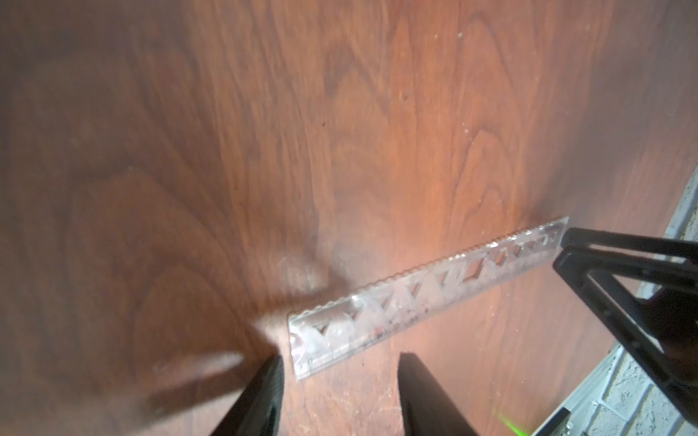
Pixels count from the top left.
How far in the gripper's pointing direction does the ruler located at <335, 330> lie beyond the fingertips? 1.4 centimetres
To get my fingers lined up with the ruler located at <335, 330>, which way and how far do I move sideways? left 0.4 centimetres
